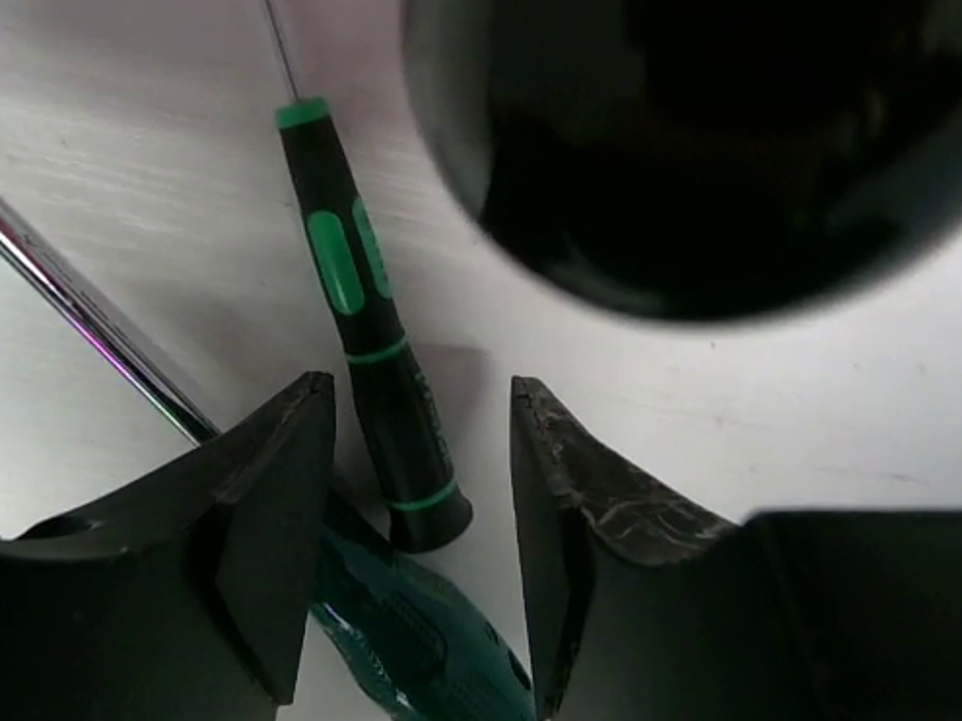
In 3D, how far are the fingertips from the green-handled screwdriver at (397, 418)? 1.2 cm.
